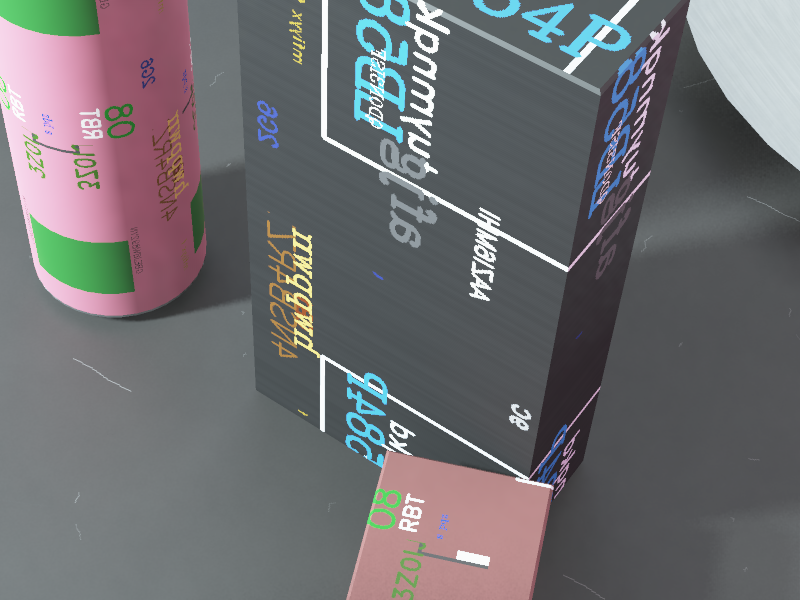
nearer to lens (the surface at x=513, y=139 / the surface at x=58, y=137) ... the surface at x=513, y=139
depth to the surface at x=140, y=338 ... 20 inches
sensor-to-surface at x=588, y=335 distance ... 16 inches
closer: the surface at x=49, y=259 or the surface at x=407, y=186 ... the surface at x=407, y=186
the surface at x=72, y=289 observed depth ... 19 inches
